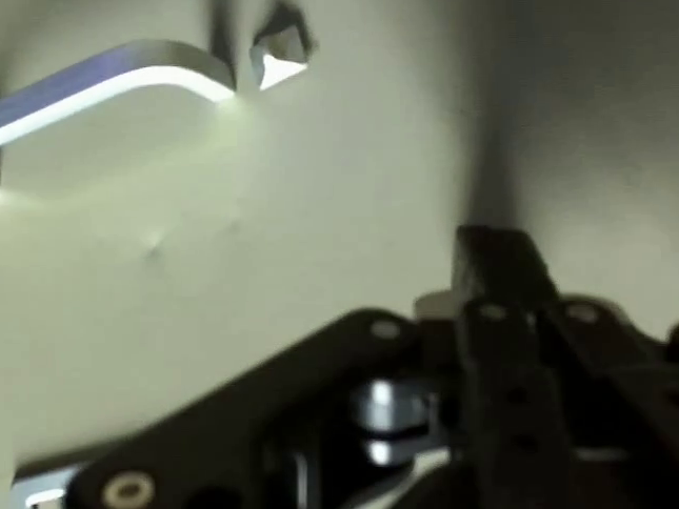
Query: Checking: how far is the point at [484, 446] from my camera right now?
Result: 8.9 centimetres
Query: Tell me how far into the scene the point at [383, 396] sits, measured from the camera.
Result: 11.9 centimetres
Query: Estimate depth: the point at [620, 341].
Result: 12.1 centimetres
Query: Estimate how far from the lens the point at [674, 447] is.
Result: 9.0 centimetres
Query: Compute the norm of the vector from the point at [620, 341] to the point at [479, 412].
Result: 3.8 centimetres
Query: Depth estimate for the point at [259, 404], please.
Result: 10.4 centimetres
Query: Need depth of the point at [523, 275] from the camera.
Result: 14.4 centimetres
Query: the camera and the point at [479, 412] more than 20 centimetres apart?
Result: no
